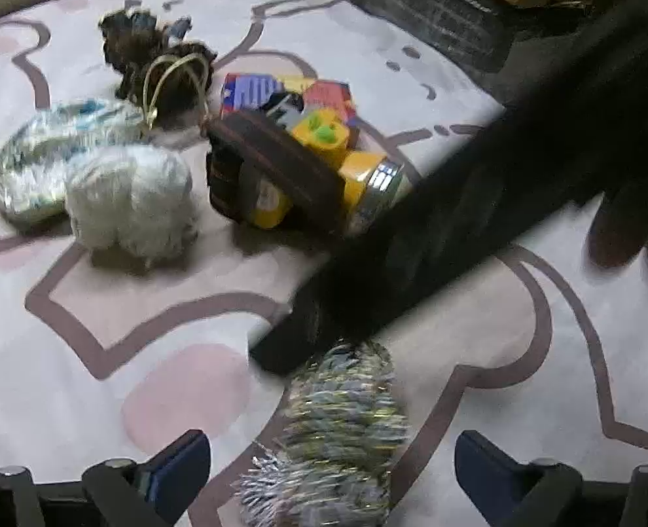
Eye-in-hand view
distance from camera to the yellow torch at x=338, y=163 in cm? Answer: 24.0
How distant is pixel x=287, y=508 from the pink bear-pattern rug at x=6, y=319 in cm? Answer: 17.5
30 centimetres — is the pink bear-pattern rug at x=6, y=319 closer than that to the camera? Reply YES or NO. Answer: YES
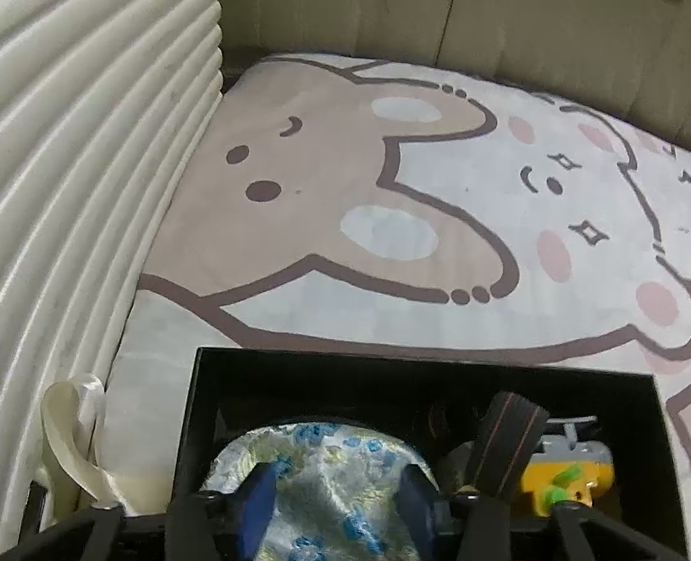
distance from camera to the cartoon-bear rug at x=465, y=210 in cm? Answer: 33.0
How distant is the cartoon-bear rug at x=465, y=210 from the open black rectangular box at x=427, y=367 in cm? Answer: 18.5
50 centimetres — is pixel x=322, y=142 closer than that to the camera? Reply YES or NO. Answer: YES
